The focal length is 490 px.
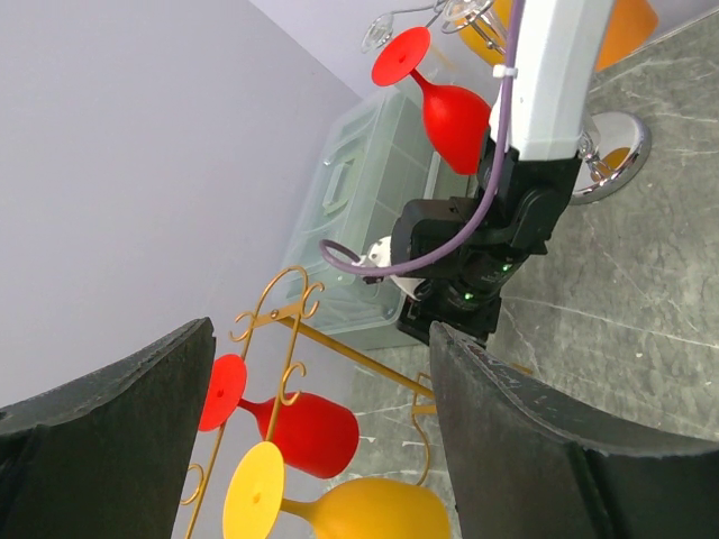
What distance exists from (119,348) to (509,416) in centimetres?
67.6

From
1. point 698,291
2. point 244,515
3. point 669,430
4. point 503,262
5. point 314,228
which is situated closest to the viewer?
point 244,515

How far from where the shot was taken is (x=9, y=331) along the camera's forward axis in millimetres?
578

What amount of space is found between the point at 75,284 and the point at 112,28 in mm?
401

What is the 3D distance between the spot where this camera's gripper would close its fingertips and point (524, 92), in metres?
0.29

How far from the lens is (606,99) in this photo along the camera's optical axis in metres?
0.74

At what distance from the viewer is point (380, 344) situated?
819 millimetres

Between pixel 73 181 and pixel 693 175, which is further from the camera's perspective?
pixel 73 181

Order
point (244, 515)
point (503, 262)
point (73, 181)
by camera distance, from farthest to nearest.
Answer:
point (73, 181) > point (503, 262) > point (244, 515)

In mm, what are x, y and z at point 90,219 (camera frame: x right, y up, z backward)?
(-375, 70, -658)

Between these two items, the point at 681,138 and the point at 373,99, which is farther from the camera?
the point at 373,99

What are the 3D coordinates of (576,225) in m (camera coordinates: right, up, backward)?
(0.295, 0.060, -0.670)

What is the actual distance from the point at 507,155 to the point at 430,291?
16.5 centimetres

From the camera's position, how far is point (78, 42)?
2.258ft

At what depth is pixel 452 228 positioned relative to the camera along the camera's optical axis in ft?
1.37

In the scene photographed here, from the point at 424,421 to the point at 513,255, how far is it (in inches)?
13.98

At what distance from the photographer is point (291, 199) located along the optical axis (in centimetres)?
87.0

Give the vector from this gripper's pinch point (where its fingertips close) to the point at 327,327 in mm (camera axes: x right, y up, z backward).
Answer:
(-40, -75, -636)

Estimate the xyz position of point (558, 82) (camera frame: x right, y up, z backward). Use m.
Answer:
(0.142, 0.133, -0.351)

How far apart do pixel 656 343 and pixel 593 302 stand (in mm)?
90

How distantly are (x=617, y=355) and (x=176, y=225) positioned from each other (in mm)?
616

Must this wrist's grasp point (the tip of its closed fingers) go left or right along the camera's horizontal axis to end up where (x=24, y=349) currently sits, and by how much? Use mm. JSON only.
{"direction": "left", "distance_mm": 407}

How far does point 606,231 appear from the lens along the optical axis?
0.63 meters

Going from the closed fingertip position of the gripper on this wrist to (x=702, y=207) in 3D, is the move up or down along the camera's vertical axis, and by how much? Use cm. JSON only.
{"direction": "up", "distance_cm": 8.8}

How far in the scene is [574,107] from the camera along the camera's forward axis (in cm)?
36.3

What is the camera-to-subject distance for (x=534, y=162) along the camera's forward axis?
14.97 inches
